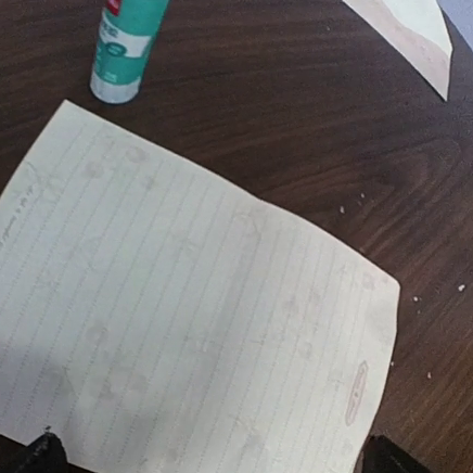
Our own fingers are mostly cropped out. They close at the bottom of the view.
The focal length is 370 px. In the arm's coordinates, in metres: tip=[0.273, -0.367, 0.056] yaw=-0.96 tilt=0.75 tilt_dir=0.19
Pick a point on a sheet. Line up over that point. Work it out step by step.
Sheet: pixel (141, 309)
Going straight down, the gripper lands at: (170, 430)
Error right in the picture ~ -0.013 m
Error up in the picture ~ 0.049 m
Picture right, in the arm's axes = (cos(yaw), sin(yaw)) = (cos(-0.96), sin(-0.96)) = (0.574, -0.819)
Picture up, in the arm's axes = (-sin(yaw), cos(yaw)) = (0.819, 0.574)
Move = error right * picture right + error up * picture up = -0.013 * (0.574, -0.819) + 0.049 * (0.819, 0.574) = (0.033, 0.039) m
Goal = tip + move = (0.273, -0.367) + (0.033, 0.039) = (0.306, -0.328) m
Distance to move = sqrt(0.033**2 + 0.039**2) = 0.051 m
Lined up to begin with (within 0.02 m)? 0.051 >= 0.02, so no
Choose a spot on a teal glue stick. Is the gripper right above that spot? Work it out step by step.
Teal glue stick: pixel (129, 26)
Going straight down, the gripper lands at: (170, 430)
Error right in the picture ~ -0.035 m
Error up in the picture ~ 0.147 m
Picture right, in the arm's axes = (cos(yaw), sin(yaw)) = (cos(-0.96), sin(-0.96)) = (0.574, -0.819)
Picture up, in the arm's axes = (-sin(yaw), cos(yaw)) = (0.819, 0.574)
Move = error right * picture right + error up * picture up = -0.035 * (0.574, -0.819) + 0.147 * (0.819, 0.574) = (0.100, 0.113) m
Goal = tip + move = (0.273, -0.367) + (0.100, 0.113) = (0.373, -0.254) m
Distance to move = sqrt(0.100**2 + 0.113**2) = 0.151 m
Lined up (within 0.02 m)? 0.151 >= 0.02, so no
